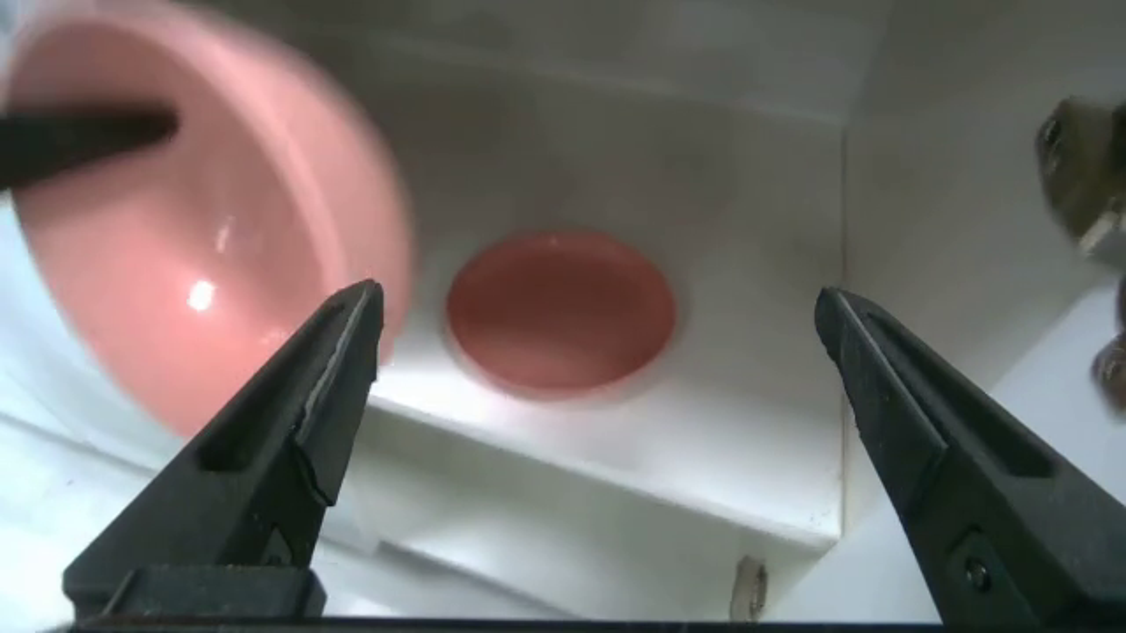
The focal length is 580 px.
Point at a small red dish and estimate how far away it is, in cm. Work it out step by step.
Location: (562, 315)
Edge pixels: (449, 330), (674, 298)
Apparent size = √((674 - 449)² + (330 - 298)²) = 227 px
Real size ≈ 17.5 cm
Distance from the camera = focal length × real size / apparent size = 580 × 17.5 / 227 = 44.7 cm
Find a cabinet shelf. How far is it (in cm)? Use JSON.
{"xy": [706, 459], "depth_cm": 38.8}
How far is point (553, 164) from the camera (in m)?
0.638
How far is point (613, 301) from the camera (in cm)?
46.5
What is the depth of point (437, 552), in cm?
62.9
